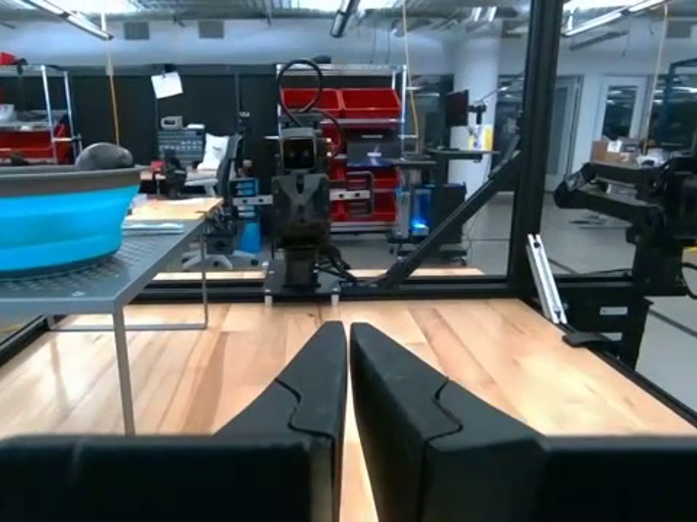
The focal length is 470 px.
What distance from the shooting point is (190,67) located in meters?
4.203

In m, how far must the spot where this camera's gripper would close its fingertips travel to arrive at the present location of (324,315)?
0.602

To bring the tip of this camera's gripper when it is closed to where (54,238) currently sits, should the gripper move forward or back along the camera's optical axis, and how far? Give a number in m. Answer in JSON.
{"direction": "forward", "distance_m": 0.226}

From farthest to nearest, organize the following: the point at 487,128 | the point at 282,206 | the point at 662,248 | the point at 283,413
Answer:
the point at 487,128 > the point at 662,248 > the point at 282,206 > the point at 283,413

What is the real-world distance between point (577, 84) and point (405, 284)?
187.07 inches

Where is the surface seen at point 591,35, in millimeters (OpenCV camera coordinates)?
(2276, -2128, 4640)

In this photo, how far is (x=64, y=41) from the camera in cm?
414.7

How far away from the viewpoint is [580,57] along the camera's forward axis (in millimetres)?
4692

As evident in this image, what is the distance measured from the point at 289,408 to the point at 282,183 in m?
0.522

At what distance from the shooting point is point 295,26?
4.375 m

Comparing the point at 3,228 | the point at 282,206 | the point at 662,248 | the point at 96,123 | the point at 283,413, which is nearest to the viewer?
the point at 283,413

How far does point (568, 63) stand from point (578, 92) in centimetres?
29.4

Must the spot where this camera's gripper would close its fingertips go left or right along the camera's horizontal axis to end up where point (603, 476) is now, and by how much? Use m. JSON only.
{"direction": "right", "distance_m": 0.019}

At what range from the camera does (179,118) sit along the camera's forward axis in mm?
4224

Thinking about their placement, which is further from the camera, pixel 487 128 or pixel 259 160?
pixel 259 160

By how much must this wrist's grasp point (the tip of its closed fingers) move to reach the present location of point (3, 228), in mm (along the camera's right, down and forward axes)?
(-247, -43, 203)

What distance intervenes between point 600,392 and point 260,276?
55.3 cm

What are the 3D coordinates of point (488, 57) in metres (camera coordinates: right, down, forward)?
(1.281, -1.887, 4.480)

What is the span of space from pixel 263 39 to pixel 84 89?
1.709 m

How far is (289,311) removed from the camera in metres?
0.717

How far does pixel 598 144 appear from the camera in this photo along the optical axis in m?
4.656

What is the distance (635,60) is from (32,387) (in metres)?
5.578

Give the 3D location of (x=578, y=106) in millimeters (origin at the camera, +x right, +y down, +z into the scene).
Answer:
(2195, -1486, 4724)

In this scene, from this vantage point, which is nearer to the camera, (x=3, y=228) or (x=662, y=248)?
(x=3, y=228)

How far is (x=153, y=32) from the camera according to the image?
4228mm

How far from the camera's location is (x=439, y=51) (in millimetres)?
4462
